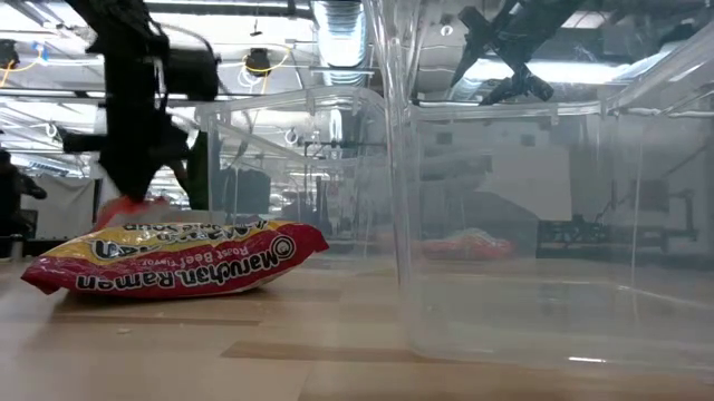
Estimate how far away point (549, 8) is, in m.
0.493
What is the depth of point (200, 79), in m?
0.498
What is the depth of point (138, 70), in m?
0.459
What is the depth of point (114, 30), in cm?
45.6
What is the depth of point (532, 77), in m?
0.555
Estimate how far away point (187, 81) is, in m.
0.491
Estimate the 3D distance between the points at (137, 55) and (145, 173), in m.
0.152
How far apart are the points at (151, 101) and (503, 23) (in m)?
0.519
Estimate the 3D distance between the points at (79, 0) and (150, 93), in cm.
12.4
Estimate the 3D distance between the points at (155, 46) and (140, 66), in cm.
3.7
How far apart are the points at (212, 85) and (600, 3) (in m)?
0.537
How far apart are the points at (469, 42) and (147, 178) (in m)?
0.508
